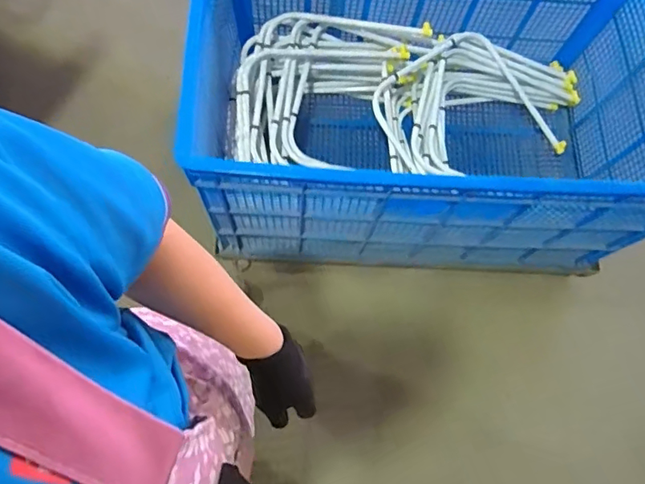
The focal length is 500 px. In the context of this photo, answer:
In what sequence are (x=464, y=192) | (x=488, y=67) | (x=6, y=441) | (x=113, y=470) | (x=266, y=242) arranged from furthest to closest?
(x=488, y=67), (x=266, y=242), (x=464, y=192), (x=113, y=470), (x=6, y=441)

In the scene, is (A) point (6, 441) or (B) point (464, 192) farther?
(B) point (464, 192)

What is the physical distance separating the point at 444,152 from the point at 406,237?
0.876ft

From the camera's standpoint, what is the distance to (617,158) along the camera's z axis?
1.307 metres

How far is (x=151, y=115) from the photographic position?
1.522 m

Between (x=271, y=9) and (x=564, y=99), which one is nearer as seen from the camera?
(x=271, y=9)

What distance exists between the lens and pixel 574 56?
1482 mm

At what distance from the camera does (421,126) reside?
1.304m

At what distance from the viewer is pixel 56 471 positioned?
19.0cm

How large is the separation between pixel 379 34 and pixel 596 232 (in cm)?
77.5

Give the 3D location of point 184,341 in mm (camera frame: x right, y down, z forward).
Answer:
(-153, 110, 561)

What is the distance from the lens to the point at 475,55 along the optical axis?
1.447 metres

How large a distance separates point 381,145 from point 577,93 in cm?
61.1

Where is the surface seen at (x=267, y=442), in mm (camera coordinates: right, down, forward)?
(-145, 524, 1336)

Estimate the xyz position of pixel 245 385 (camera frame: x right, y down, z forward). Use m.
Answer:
(-0.108, 0.198, 0.704)

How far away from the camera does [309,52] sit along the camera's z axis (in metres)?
1.328

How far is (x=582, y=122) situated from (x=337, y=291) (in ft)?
2.876

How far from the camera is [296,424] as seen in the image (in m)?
1.337

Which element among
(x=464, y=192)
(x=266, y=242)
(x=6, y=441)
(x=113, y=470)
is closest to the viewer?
(x=6, y=441)

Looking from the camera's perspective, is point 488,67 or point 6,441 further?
point 488,67

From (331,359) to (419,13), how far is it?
3.265ft

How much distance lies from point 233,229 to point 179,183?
43.7 centimetres

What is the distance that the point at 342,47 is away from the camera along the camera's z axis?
138.4 cm
